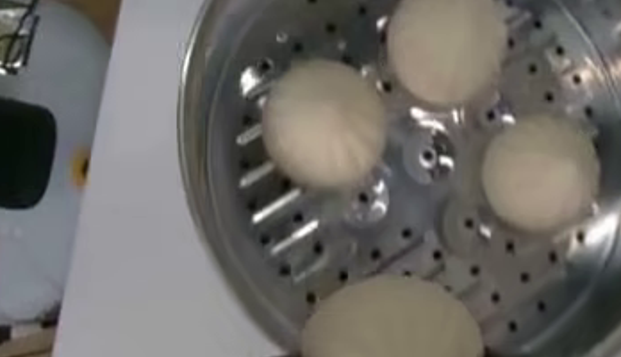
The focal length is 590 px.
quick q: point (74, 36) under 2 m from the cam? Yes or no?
yes
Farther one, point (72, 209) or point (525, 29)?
point (72, 209)
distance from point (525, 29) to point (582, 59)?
0.044 m
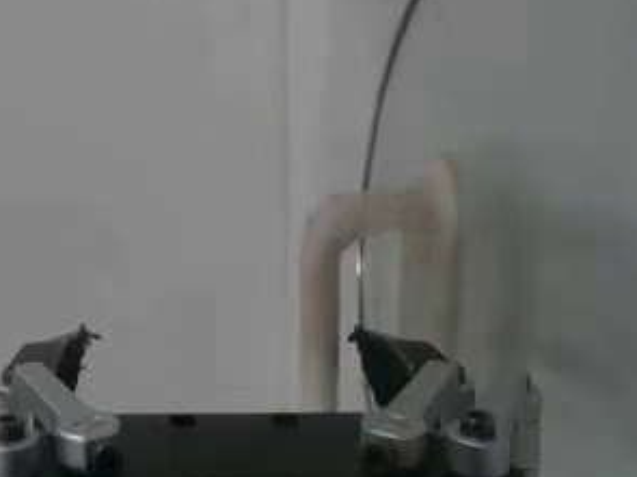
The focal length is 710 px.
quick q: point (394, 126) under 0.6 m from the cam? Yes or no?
yes
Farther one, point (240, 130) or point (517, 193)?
point (240, 130)
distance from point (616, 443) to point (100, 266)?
0.408 m
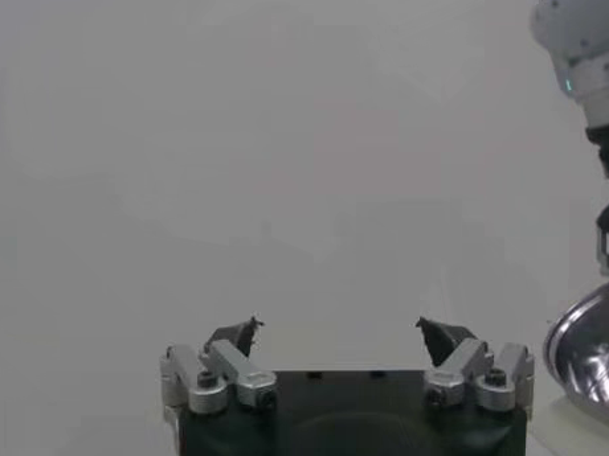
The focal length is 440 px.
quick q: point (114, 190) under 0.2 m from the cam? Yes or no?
no
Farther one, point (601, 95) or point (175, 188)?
point (175, 188)
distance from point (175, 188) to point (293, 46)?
0.241 m
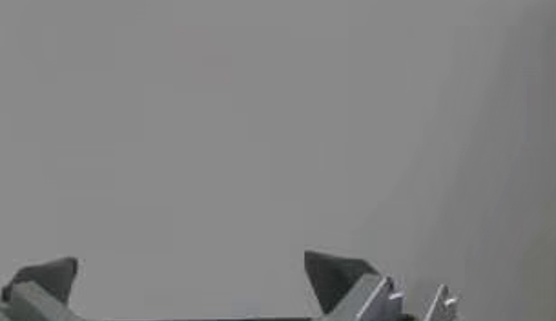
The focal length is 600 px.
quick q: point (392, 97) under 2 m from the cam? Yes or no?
yes
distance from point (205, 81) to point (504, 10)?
0.314 m
